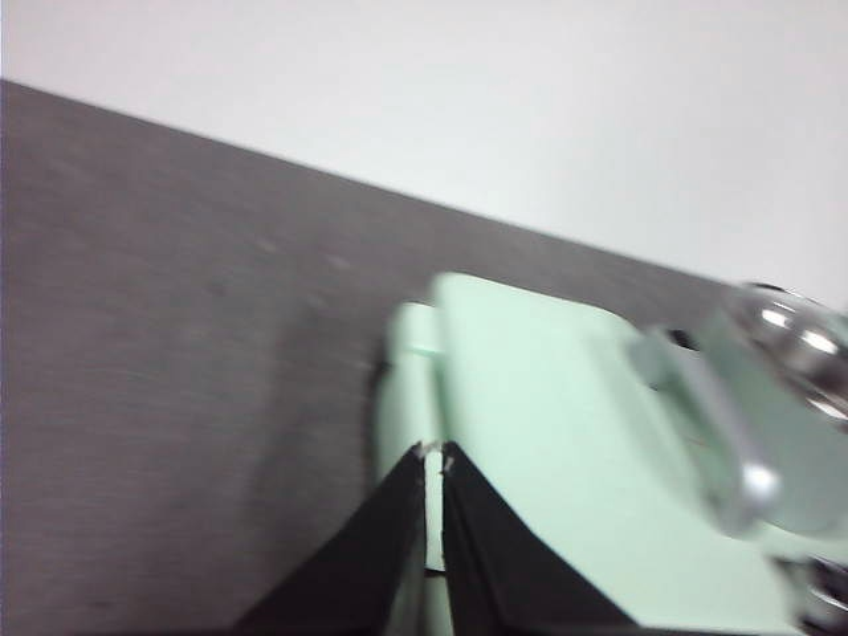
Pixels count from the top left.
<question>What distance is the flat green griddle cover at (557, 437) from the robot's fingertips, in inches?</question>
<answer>8.2 in.</answer>
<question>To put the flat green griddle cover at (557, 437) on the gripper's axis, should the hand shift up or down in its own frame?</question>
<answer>Move down.</answer>
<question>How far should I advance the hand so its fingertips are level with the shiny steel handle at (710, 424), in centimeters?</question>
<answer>18.2 cm ahead.</answer>
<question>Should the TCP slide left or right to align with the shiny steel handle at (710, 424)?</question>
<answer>Right, judging by the image.</answer>
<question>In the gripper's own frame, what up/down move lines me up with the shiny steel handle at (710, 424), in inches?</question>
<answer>You'd move 3.8 in down.</answer>
